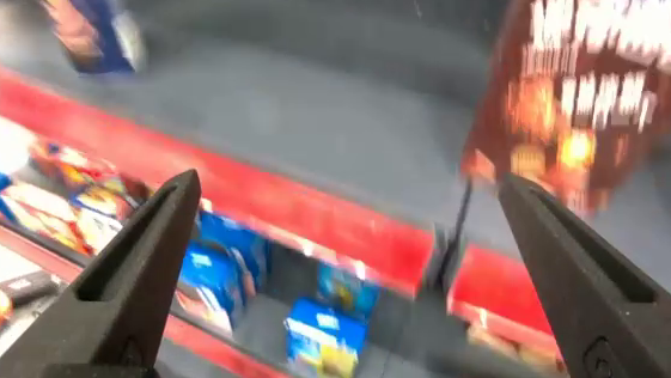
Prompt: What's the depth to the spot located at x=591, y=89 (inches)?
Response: Approximately 8.1 in.

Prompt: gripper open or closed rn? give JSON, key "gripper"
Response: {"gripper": "open"}

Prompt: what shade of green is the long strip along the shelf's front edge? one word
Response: Red

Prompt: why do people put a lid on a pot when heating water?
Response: A lid traps heat and steam, so the water boils faster.

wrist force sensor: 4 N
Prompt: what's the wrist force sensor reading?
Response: The wrist force sensor reads 4 N.

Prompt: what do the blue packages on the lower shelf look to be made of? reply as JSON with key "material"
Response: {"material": "cardboard"}

